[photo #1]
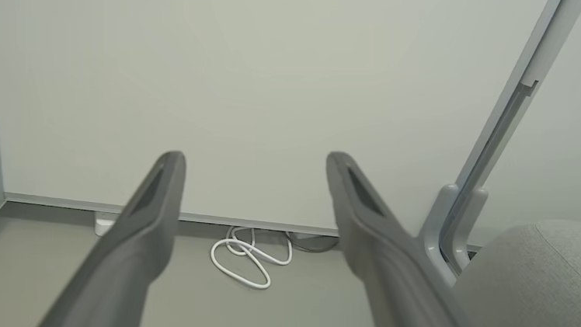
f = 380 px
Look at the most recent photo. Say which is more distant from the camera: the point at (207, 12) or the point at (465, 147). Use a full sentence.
Of the point at (207, 12) and the point at (465, 147), the more remote from the camera is the point at (465, 147).

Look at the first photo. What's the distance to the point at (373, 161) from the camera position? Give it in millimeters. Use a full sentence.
The camera sees the point at (373, 161) at a depth of 809 millimeters.

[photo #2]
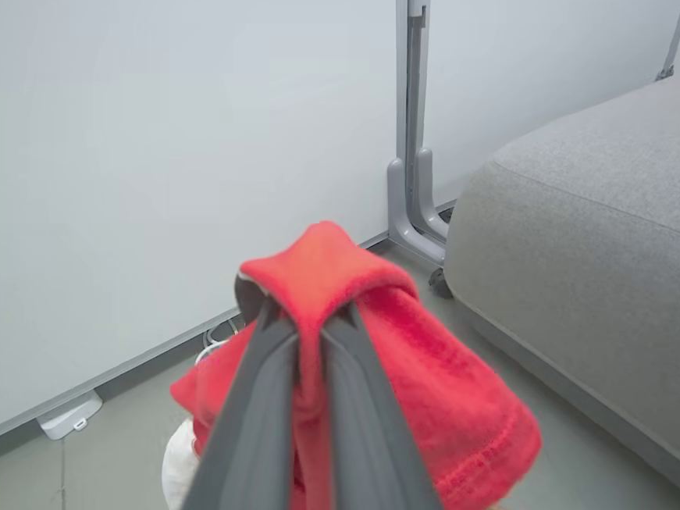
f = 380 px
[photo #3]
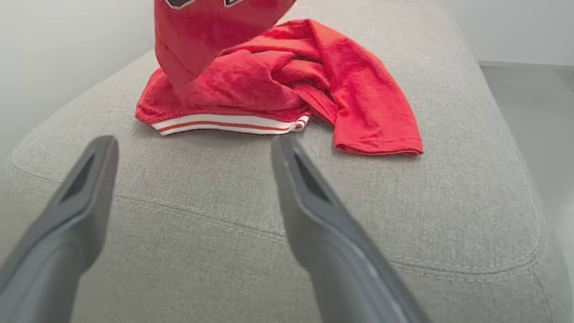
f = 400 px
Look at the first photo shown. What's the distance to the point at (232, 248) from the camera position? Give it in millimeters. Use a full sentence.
From the lens, the point at (232, 248) is about 864 millimeters away.

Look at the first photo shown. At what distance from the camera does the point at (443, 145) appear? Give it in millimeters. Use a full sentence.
The estimated depth of the point at (443, 145) from the camera is 818 millimeters.

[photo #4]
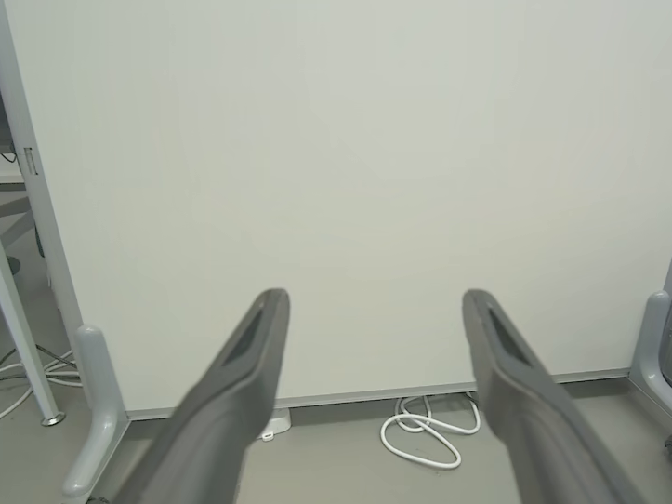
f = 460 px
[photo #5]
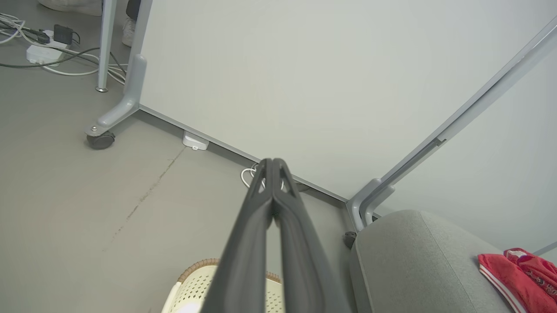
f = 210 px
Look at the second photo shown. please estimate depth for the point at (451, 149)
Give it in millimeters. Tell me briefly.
The point at (451, 149) sits 852 millimeters from the camera.

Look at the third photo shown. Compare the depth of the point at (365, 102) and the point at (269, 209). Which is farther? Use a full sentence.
Comparing the point at (269, 209) and the point at (365, 102), the more distant object is the point at (365, 102).

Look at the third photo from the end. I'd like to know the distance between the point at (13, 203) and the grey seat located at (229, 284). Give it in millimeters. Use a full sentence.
The point at (13, 203) and the grey seat located at (229, 284) sit about 248 millimeters from each other.

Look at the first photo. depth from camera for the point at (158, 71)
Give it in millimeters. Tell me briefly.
The scene depth at the point at (158, 71) is 644 millimeters.

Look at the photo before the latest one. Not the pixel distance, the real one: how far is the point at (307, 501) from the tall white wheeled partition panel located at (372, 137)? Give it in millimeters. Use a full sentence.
The point at (307, 501) and the tall white wheeled partition panel located at (372, 137) sit about 549 millimeters from each other.

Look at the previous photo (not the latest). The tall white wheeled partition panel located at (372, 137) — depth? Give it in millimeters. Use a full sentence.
Measured from the camera, the tall white wheeled partition panel located at (372, 137) is 634 millimeters away.

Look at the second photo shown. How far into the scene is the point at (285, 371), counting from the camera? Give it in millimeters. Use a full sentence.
Looking through the camera, the point at (285, 371) is about 70 millimeters away.

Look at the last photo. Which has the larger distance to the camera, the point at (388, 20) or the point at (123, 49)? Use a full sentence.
Comparing the point at (388, 20) with the point at (123, 49), the object at greater depth is the point at (123, 49).

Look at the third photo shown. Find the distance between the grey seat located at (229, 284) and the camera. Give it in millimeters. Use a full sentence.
The distance from the camera to the grey seat located at (229, 284) is 325 millimeters.

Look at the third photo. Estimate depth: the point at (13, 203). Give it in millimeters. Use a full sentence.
The distance from the camera to the point at (13, 203) is 376 millimeters.

